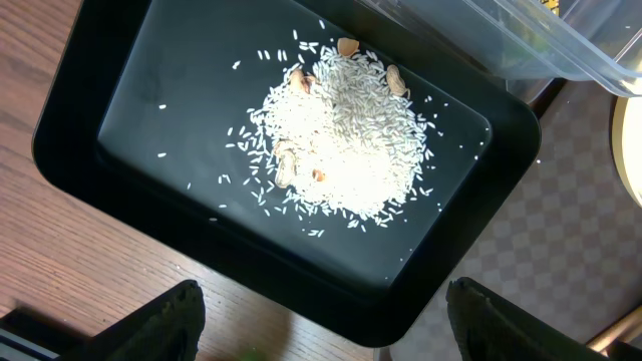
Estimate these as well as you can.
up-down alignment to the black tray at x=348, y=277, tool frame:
108 mm down.
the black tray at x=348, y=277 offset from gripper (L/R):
20 mm right.
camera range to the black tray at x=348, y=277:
255 mm.
